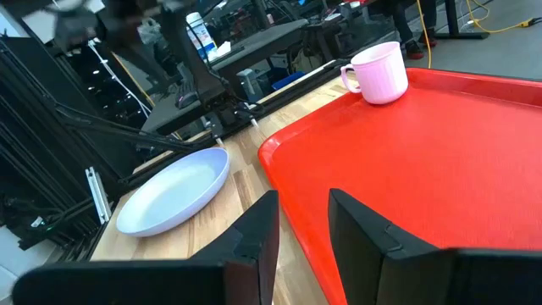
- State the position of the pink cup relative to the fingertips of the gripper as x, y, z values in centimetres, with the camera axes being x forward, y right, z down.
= 36.3, 16.5, -17.1
